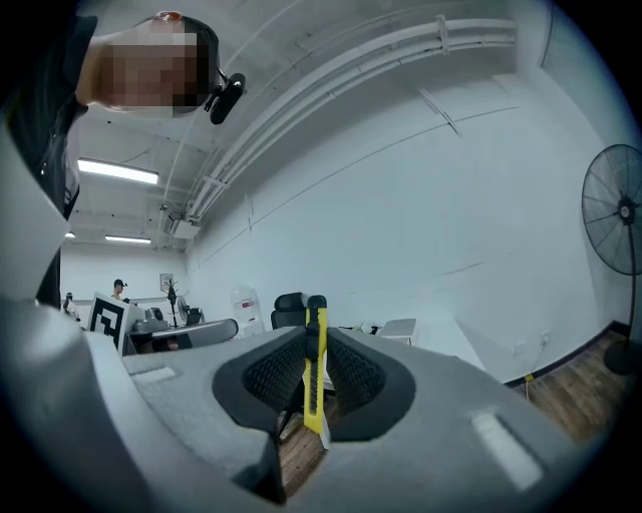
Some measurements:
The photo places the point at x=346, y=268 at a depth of 1.23 m.
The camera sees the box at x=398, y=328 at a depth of 0.78 m.
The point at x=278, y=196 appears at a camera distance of 1.69 m.
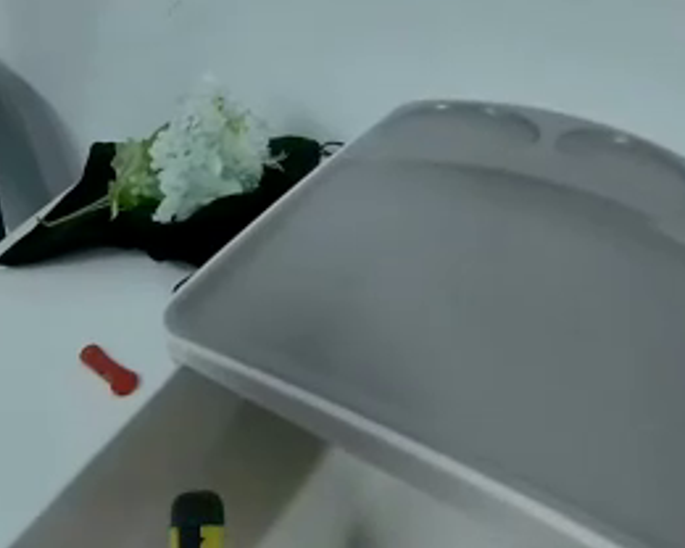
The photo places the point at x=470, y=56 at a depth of 0.33 m.
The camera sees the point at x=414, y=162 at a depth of 0.21 m.
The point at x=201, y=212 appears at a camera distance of 0.30 m.
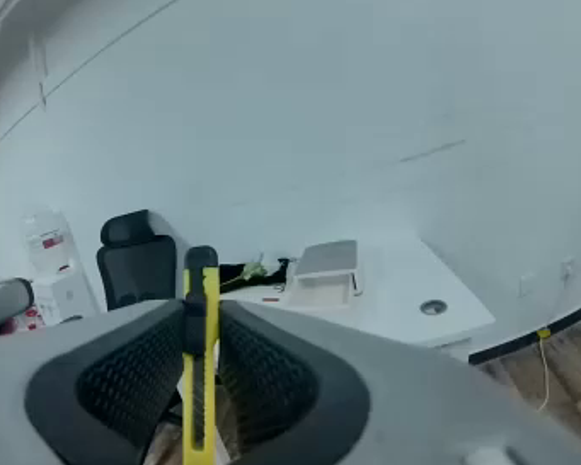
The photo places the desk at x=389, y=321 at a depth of 0.70 m.
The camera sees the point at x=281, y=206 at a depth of 1.13 m.
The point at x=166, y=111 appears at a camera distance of 1.04 m.
